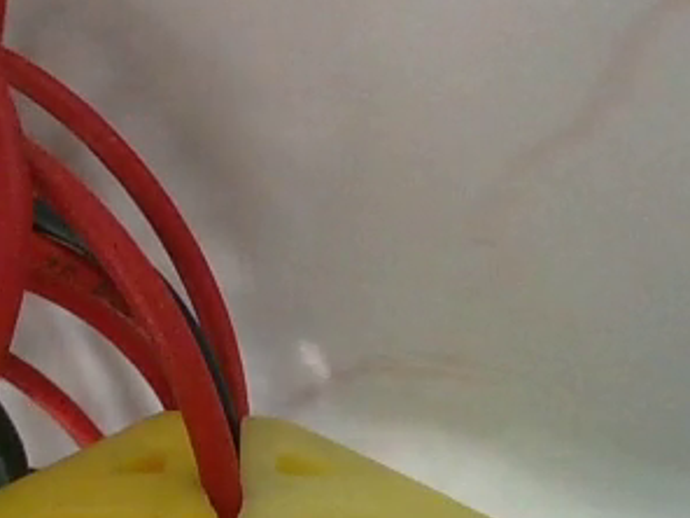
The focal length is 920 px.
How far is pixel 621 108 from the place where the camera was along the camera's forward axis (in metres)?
0.08

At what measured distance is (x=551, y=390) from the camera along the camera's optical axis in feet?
0.32

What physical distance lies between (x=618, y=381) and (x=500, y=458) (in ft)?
0.05

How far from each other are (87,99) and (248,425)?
0.04 metres

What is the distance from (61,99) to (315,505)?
0.149 feet

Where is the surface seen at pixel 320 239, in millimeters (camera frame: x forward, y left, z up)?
(99, 3, 2)

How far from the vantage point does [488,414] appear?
101 mm

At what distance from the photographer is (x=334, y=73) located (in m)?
0.09

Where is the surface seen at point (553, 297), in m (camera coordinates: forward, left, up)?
(0.092, -0.020, -0.003)

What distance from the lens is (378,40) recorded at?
87 millimetres

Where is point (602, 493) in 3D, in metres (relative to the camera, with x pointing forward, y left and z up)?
(0.100, -0.025, -0.023)

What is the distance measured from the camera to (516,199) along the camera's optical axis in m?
0.09

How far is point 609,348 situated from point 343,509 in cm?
3.2

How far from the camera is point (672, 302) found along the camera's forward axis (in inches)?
3.48

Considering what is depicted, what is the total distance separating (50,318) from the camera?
12.0cm

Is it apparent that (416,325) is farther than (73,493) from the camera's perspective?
Yes

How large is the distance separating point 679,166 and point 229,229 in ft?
0.15

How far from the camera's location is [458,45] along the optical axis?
85 millimetres

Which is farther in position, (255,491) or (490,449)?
(490,449)
